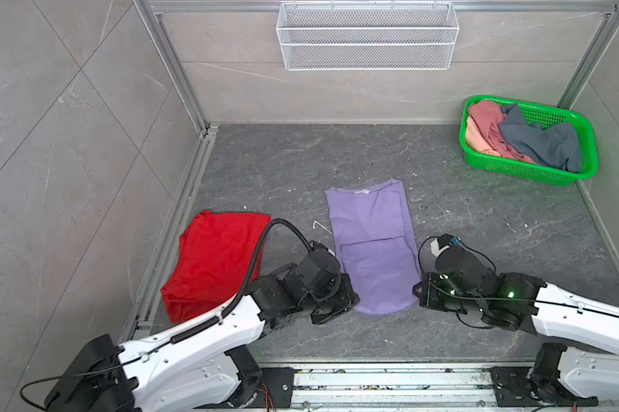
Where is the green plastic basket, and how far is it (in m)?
(520, 140), 1.058 m
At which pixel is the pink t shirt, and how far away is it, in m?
(483, 133), 1.060 m
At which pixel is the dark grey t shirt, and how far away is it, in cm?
(556, 145), 108.4 cm
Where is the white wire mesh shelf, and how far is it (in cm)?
(308, 41), 89.5 cm
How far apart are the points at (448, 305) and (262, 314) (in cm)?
34.1
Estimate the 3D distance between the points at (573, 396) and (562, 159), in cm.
61.4
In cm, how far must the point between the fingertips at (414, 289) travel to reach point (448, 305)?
12.3
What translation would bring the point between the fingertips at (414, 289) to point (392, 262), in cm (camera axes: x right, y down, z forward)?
-3.8, -2.3, 12.5
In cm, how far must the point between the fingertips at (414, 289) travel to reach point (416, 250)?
14.5
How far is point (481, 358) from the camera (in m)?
0.793
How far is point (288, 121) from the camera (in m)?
1.245
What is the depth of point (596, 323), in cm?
49.6
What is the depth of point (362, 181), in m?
1.093
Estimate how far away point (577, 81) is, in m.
1.112
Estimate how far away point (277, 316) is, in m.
0.573
